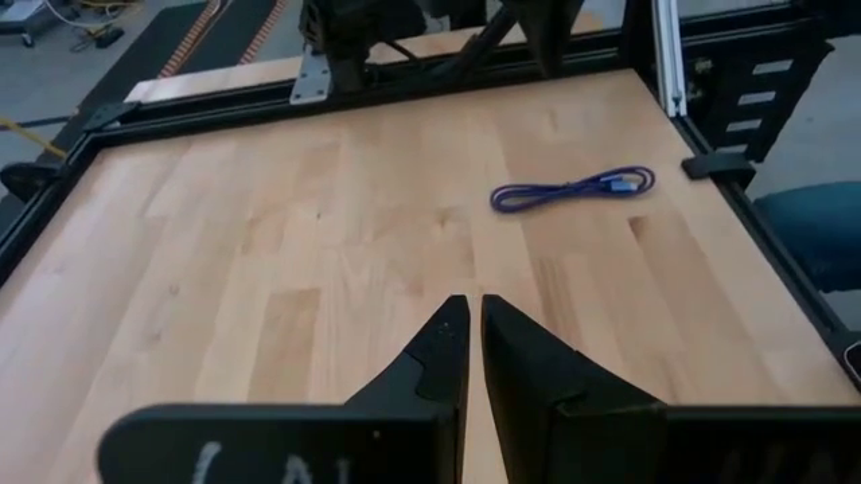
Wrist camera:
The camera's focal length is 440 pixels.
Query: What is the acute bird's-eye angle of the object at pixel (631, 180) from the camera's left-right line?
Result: 5 degrees
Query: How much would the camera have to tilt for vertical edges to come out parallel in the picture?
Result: 49 degrees
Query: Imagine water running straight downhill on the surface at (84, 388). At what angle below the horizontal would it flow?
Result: 0 degrees
